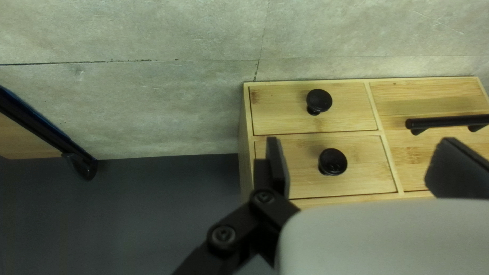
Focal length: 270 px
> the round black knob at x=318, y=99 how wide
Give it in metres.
about 0.031 metres
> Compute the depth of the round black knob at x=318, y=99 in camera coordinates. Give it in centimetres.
about 31.6 centimetres
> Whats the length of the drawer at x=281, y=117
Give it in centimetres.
about 15.3 centimetres
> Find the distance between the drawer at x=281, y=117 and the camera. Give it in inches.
about 13.0 inches
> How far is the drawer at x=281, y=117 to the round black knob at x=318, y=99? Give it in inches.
about 1.9 inches
